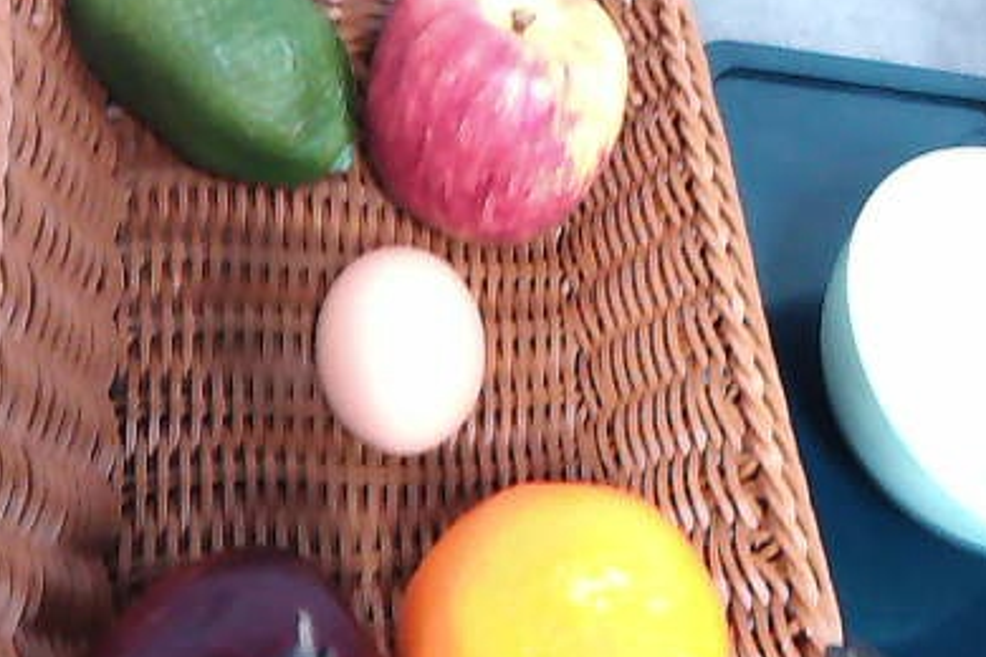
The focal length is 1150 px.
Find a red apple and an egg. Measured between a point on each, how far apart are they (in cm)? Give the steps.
Red apple: pixel (496, 89), depth ≈ 29.2 cm
Egg: pixel (400, 327), depth ≈ 28.7 cm
Offset in the image plane ≈ 6.5 cm
Depth offset = 29.2 - 28.7 = 0.5 cm
Distance = √(offset in the image plane² + depth offset²) = √(6.5² + 0.5²) = 6.5 cm
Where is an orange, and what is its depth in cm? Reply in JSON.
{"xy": [565, 643], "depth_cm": 25.0}
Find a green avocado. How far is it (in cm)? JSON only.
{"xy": [193, 26], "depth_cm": 28.6}
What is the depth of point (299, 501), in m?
0.303
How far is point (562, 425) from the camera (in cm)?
34.1
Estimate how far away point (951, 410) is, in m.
0.402
